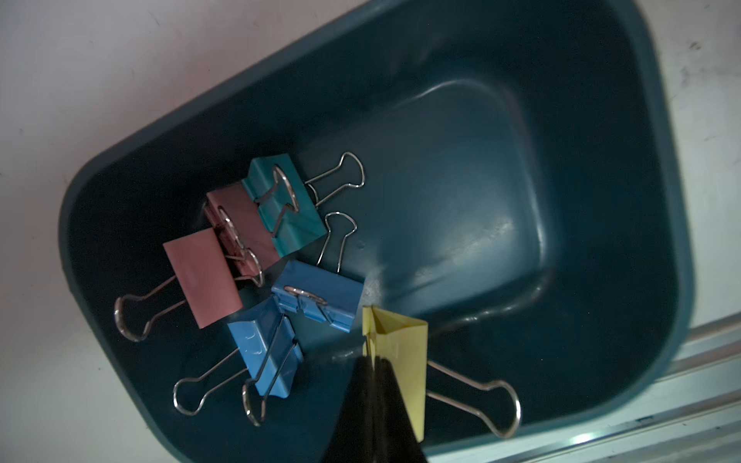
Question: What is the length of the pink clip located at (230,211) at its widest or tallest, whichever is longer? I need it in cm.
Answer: 4.9 cm

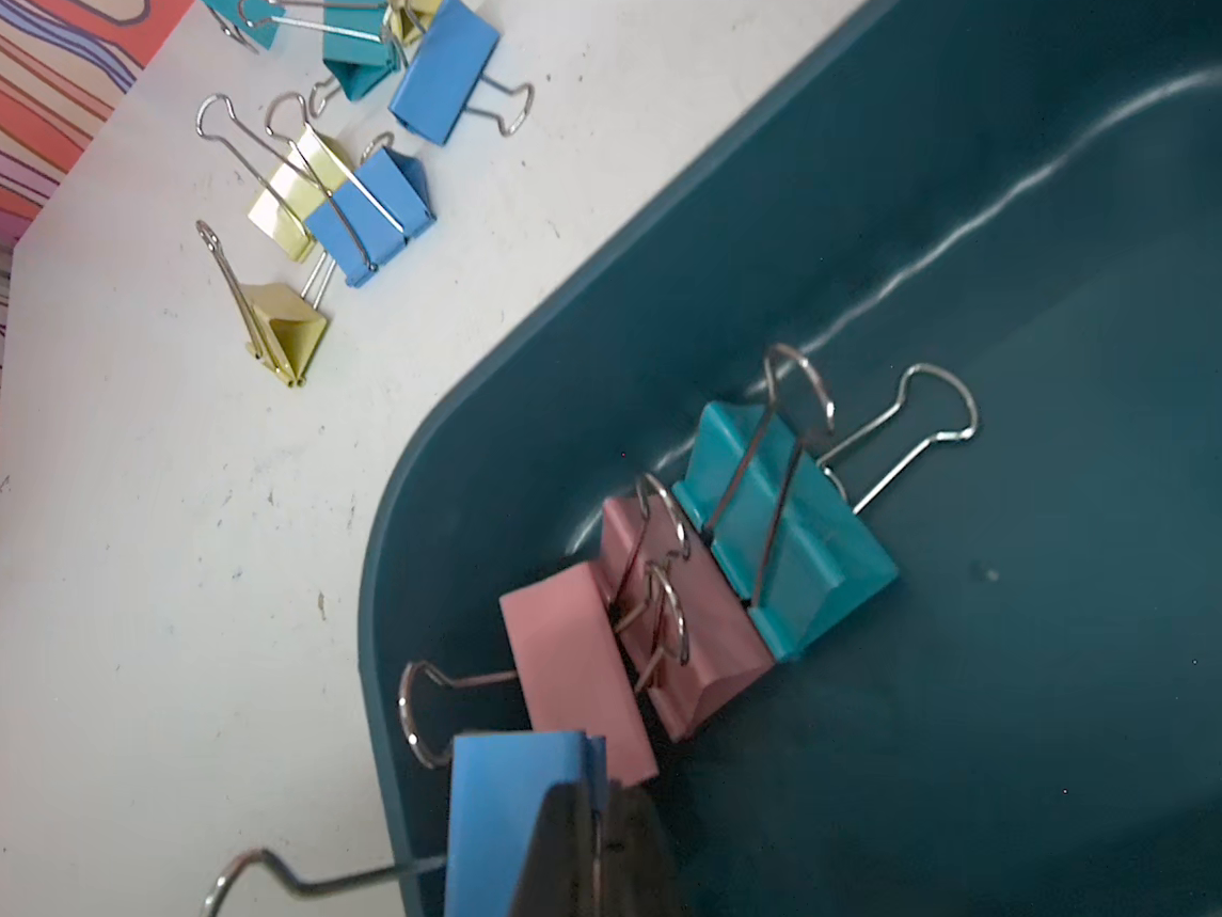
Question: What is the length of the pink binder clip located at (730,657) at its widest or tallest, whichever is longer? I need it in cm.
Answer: 5.4 cm

